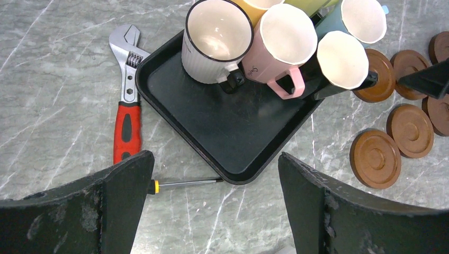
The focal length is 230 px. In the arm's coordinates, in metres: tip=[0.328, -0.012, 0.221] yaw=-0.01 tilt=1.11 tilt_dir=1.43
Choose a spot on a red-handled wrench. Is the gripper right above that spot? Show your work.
Red-handled wrench: at (125, 35)
Spot straight below the gripper: (185, 166)
Offset right in the picture: about -0.100 m
Offset up in the picture: about 0.191 m
Picture right, in the arm's axes = (cos(yaw), sin(yaw)) = (cos(-0.01), sin(-0.01)) = (1.000, -0.010)
Picture up, in the arm's axes = (-sin(yaw), cos(yaw)) = (0.010, 1.000)
Move = offset right * picture right + offset up * picture up = -0.100 * (1.000, -0.010) + 0.191 * (0.010, 1.000) = (-0.098, 0.192) m
Target = tip + move = (0.328, -0.012) + (-0.098, 0.192) = (0.230, 0.180) m
Distance to move = sqrt((-0.098)^2 + 0.192^2) = 0.216 m
Lined up (within 0.02 m)? 0.216 >= 0.02, so no
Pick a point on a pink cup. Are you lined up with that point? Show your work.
Pink cup: at (283, 48)
Spot straight below the gripper: (185, 166)
Offset right in the picture: about 0.114 m
Offset up in the picture: about 0.155 m
Picture right, in the arm's axes = (cos(yaw), sin(yaw)) = (cos(-0.01), sin(-0.01)) = (1.000, -0.010)
Picture up, in the arm's axes = (-sin(yaw), cos(yaw)) = (0.010, 1.000)
Move = offset right * picture right + offset up * picture up = 0.114 * (1.000, -0.010) + 0.155 * (0.010, 1.000) = (0.116, 0.154) m
Target = tip + move = (0.328, -0.012) + (0.116, 0.154) = (0.444, 0.142) m
Distance to move = sqrt(0.116^2 + 0.154^2) = 0.193 m
Lined up (within 0.02 m)? 0.193 >= 0.02, so no
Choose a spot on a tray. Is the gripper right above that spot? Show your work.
Tray: at (238, 127)
Spot straight below the gripper: (185, 166)
Offset right in the picture: about 0.082 m
Offset up in the picture: about 0.066 m
Picture right, in the arm's axes = (cos(yaw), sin(yaw)) = (cos(-0.01), sin(-0.01)) = (1.000, -0.010)
Picture up, in the arm's axes = (-sin(yaw), cos(yaw)) = (0.010, 1.000)
Move = offset right * picture right + offset up * picture up = 0.082 * (1.000, -0.010) + 0.066 * (0.010, 1.000) = (0.083, 0.065) m
Target = tip + move = (0.328, -0.012) + (0.083, 0.065) = (0.411, 0.053) m
Distance to move = sqrt(0.083^2 + 0.065^2) = 0.105 m
Lined up (within 0.02 m)? 0.105 >= 0.02, so no
